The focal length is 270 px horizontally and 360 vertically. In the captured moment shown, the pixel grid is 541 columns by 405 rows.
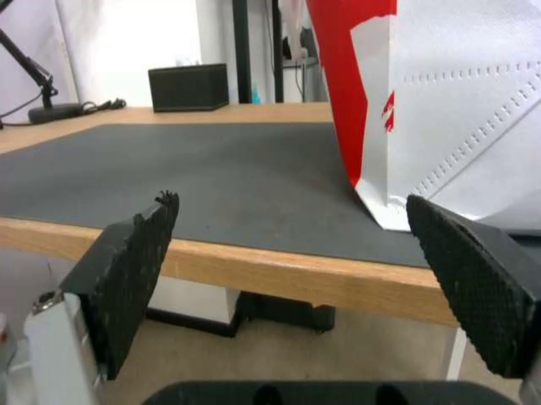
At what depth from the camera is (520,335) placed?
0.232 feet

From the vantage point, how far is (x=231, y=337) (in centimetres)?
119.1

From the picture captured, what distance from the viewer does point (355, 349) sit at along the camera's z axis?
3.648ft

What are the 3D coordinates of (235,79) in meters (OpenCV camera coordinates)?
(-0.159, -0.394, 1.161)

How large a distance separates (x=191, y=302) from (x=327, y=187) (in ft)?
3.593

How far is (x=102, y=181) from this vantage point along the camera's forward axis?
1.331ft

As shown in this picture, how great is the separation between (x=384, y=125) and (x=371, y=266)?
0.288 ft

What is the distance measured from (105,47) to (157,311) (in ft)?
2.899

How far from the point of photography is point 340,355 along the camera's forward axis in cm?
109.2

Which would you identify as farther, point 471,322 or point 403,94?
point 403,94

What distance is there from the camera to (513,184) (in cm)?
20.7

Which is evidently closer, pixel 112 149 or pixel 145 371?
pixel 112 149

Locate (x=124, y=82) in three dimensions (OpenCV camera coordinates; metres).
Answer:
(-0.539, -0.327, 0.983)

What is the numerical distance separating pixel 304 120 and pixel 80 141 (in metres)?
0.508

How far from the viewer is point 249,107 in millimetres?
797

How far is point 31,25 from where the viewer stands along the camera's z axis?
0.954 m

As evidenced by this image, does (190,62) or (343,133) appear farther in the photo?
(190,62)
